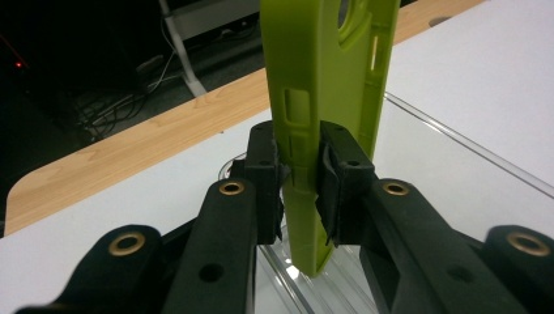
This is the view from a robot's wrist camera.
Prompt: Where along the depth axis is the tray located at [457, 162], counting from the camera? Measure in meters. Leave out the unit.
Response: 0.20

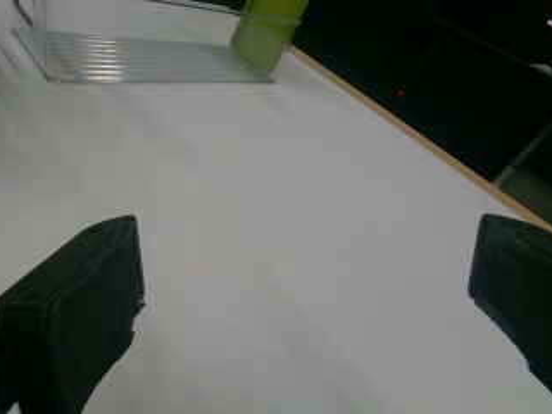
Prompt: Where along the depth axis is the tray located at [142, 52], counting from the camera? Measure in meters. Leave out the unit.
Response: 0.37

